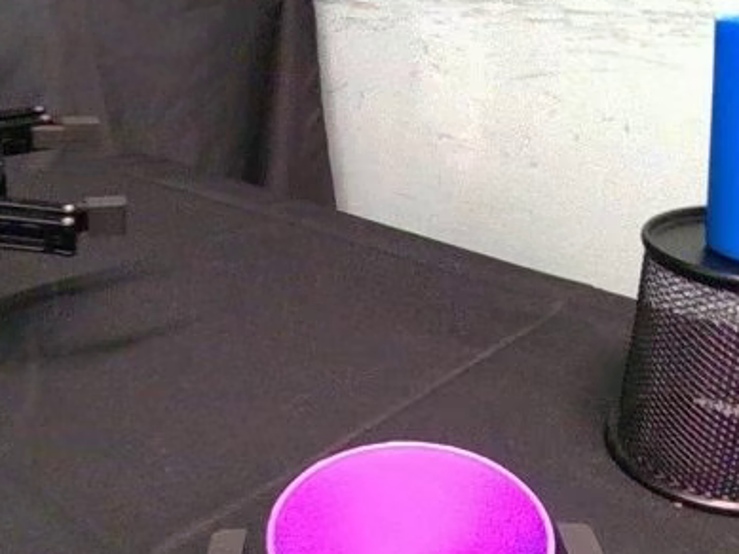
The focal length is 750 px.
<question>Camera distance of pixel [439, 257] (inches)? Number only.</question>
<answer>21</answer>
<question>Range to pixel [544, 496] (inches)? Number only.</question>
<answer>12</answer>
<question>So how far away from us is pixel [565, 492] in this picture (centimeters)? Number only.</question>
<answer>30</answer>
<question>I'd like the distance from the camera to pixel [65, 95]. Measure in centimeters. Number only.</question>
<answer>81</answer>
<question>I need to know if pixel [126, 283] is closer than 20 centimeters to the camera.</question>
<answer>no</answer>
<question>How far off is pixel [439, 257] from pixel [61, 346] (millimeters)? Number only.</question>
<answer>264</answer>
